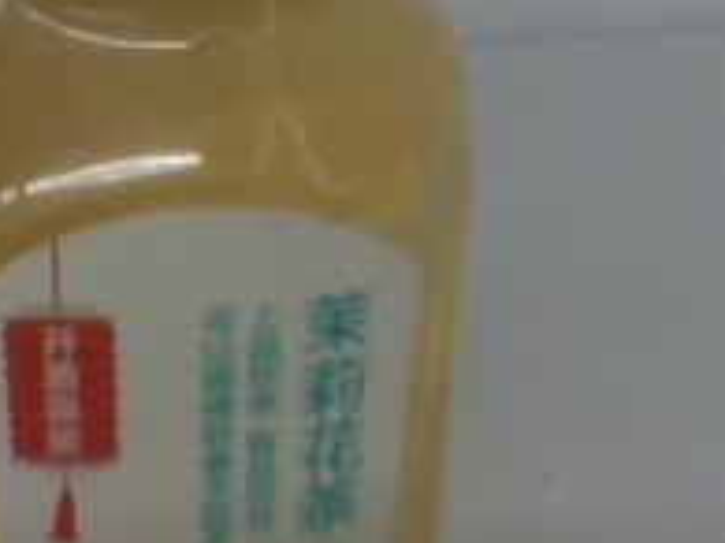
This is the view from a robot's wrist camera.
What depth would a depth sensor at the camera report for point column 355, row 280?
15.7 cm
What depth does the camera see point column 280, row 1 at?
15.2 cm
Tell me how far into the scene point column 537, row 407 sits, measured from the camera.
33.4 cm
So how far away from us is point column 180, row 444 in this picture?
16.3 cm
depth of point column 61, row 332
15.4 cm
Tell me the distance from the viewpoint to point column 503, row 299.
36.4 cm
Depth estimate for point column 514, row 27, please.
47.0 cm
